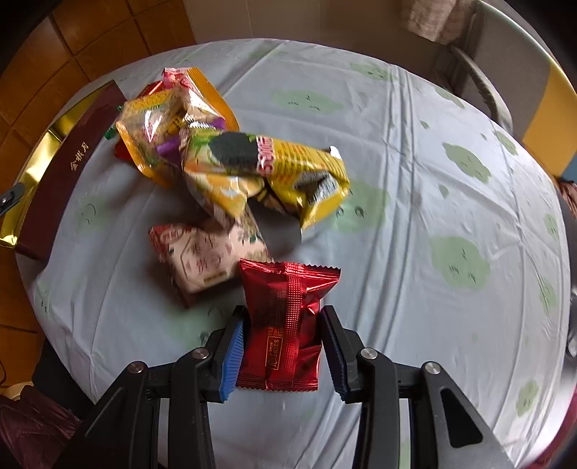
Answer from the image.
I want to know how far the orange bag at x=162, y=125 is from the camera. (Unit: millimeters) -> 135 mm
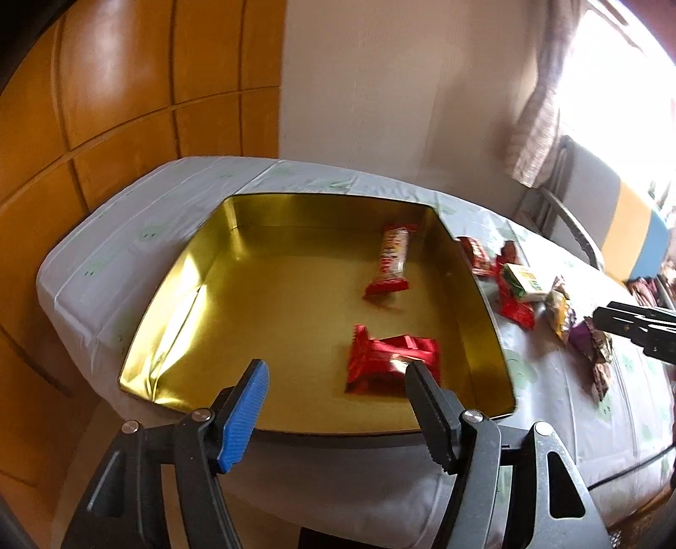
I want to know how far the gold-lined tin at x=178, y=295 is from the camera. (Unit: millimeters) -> 214 mm
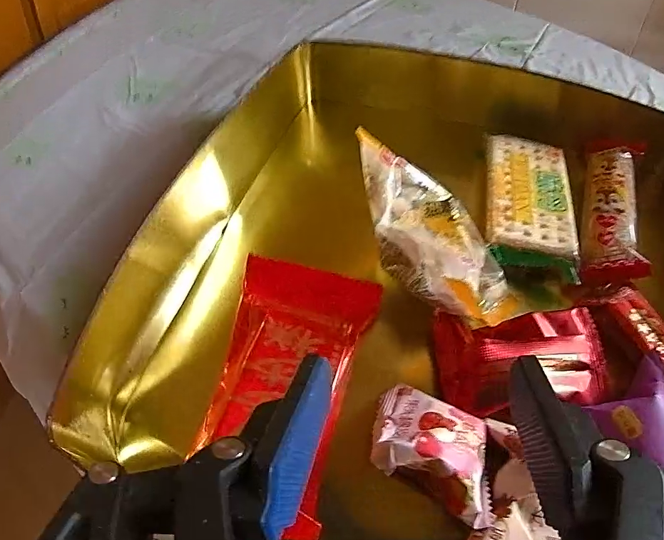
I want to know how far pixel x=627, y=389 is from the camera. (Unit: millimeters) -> 157 mm
